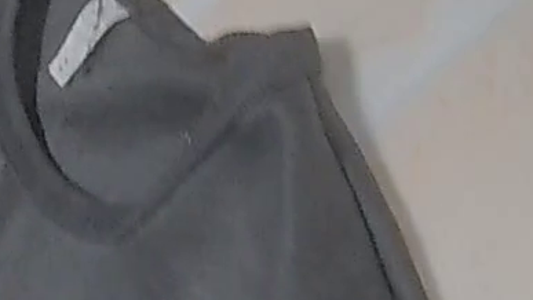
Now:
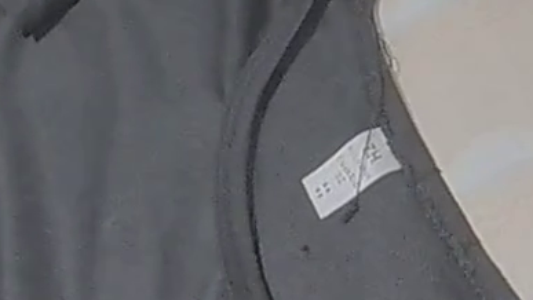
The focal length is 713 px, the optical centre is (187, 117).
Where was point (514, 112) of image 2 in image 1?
[386, 20]
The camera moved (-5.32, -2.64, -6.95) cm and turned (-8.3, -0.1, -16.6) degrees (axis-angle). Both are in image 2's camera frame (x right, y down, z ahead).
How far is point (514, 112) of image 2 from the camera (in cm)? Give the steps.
Match in image 1: (386, 20)
Lens distortion: too large to triangulate
Depth by eye ≈ 21.1 cm
